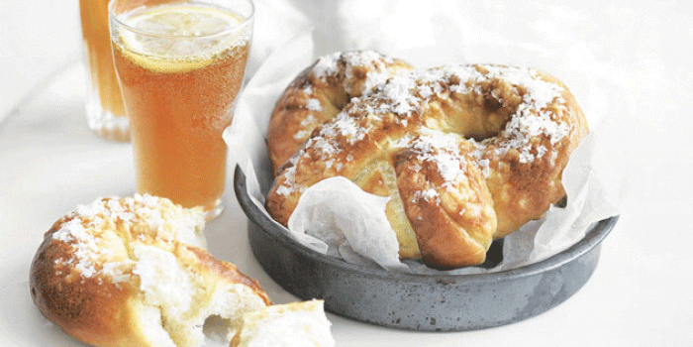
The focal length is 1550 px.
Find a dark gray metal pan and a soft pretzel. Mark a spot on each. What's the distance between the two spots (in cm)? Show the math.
Dark gray metal pan: pixel (421, 289), depth ≈ 87.5 cm
Soft pretzel: pixel (446, 155), depth ≈ 89.3 cm
Difference in the image plane ≈ 7.7 cm
Depth difference = 89.3 - 87.5 = 1.8 cm
Distance = √(difference in the image plane² + depth difference²) = √(7.7² + 1.8²) = 7.9 cm
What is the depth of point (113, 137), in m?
1.13
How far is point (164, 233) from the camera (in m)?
0.90
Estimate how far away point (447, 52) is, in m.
1.07
